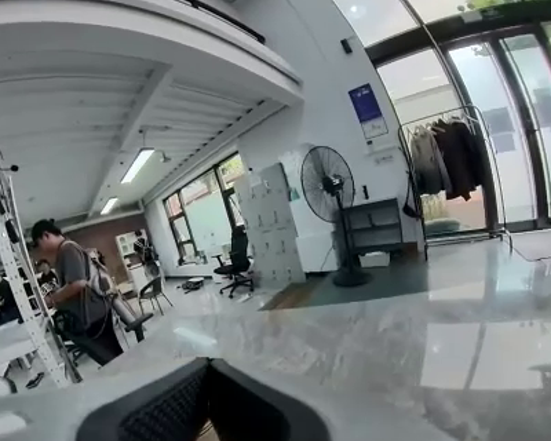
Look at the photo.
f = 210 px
**Question:** Find the distance between point column 135, row 75 and the camera. Report lengths in meters.
**Answer:** It's 1.62 m away.

**Question:** Estimate how far from the lens point column 292, row 137 is. Report lengths in meters.
**Answer:** Maybe 3.26 m.

**Question:** What's the straight distance from point column 171, row 207 over to point column 106, row 223? Report lengths in meters.
**Answer:** They're about 1.82 m apart.

**Question:** Answer this for the image: point column 185, row 79 closer to the camera than point column 283, row 163?
**Answer:** yes

**Question:** Ranking point column 394, row 186 and point column 171, row 207 by distance from the camera, which comes out farther?
**Answer:** Point column 171, row 207 is farther.

**Question:** depth of point column 106, row 223
Report lengths in meters.
**Answer:** Looks like 4.27 m.

